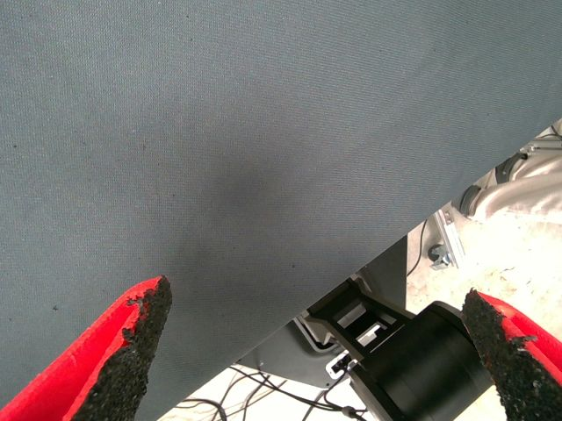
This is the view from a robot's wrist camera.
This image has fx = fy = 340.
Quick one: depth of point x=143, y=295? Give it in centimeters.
8.3 cm.
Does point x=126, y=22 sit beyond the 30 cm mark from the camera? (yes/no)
No.
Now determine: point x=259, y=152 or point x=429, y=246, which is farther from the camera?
Point x=429, y=246.
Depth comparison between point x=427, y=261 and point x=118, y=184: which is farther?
Point x=427, y=261.
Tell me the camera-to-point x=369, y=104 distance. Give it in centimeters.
17.7 cm.
